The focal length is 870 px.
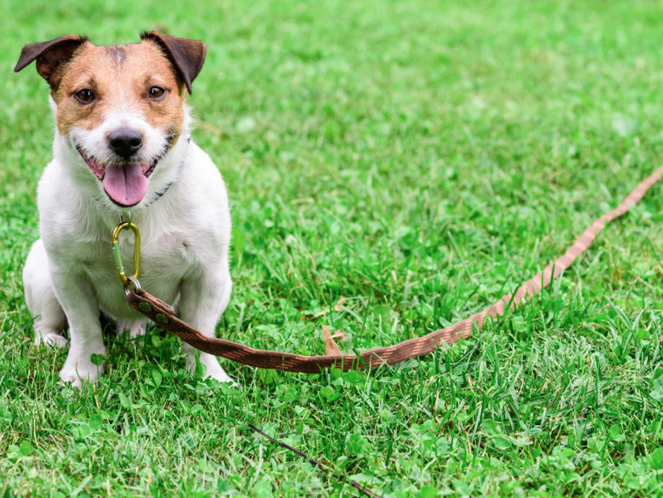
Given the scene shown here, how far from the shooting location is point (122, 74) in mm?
3289

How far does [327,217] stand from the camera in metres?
4.72

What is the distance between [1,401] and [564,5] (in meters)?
7.53

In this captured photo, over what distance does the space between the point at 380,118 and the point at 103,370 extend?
3129 millimetres

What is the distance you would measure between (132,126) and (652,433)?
2.10 metres

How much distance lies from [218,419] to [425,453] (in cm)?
77

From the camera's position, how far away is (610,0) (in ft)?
30.2

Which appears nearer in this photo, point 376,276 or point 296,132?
point 376,276

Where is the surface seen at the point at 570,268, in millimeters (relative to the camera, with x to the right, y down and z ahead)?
(1158, 94, 4158)

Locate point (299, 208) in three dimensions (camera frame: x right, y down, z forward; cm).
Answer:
(-17, -23, 488)

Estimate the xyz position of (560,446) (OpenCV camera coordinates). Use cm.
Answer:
(77, 66, 289)

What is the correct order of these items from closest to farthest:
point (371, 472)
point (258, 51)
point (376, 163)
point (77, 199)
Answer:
point (371, 472) → point (77, 199) → point (376, 163) → point (258, 51)

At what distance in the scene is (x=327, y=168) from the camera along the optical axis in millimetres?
5321

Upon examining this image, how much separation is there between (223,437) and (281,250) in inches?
59.8

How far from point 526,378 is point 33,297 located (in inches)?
83.2

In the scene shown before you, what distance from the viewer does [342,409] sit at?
3158 millimetres

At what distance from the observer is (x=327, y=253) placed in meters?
4.29

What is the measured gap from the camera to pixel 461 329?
11.5ft

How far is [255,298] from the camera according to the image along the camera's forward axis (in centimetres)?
407

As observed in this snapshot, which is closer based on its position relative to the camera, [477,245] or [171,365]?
[171,365]

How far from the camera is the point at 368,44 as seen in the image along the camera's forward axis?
790cm

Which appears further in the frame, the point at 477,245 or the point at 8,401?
the point at 477,245

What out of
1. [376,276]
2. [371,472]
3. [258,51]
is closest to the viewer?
[371,472]
